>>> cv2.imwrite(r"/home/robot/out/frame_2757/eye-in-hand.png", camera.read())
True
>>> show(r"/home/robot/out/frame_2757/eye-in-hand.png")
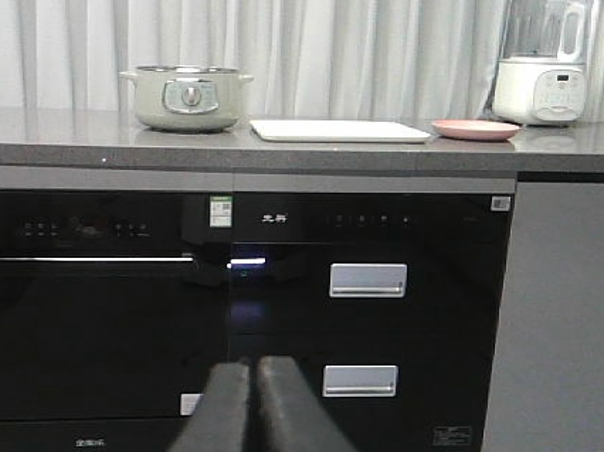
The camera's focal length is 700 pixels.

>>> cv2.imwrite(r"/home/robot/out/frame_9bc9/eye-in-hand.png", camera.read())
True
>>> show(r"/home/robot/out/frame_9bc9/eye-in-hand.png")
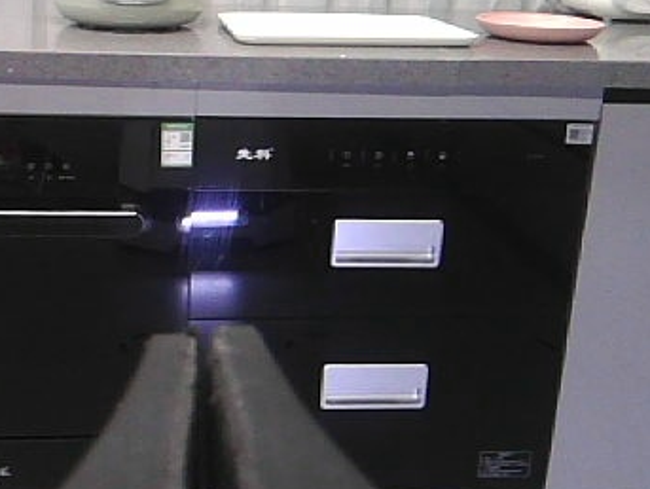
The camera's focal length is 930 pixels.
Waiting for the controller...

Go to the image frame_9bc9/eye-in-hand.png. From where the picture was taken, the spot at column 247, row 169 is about 1.32 meters away.
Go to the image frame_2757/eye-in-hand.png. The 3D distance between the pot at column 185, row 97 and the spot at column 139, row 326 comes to 0.51 meters.
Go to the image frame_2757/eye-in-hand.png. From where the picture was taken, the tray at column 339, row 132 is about 1.67 meters away.
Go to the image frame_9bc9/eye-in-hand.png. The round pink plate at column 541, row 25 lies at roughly 1.48 meters from the camera.
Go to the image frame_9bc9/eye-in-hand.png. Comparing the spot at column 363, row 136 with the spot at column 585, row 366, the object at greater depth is the spot at column 585, row 366.
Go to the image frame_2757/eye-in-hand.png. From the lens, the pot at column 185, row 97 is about 1.52 meters away.
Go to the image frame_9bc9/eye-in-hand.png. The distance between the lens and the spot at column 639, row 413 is 1.60 meters.
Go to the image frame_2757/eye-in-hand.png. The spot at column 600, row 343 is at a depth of 1.60 meters.
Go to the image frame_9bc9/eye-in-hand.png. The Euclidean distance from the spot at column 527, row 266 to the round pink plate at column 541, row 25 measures 0.37 meters.
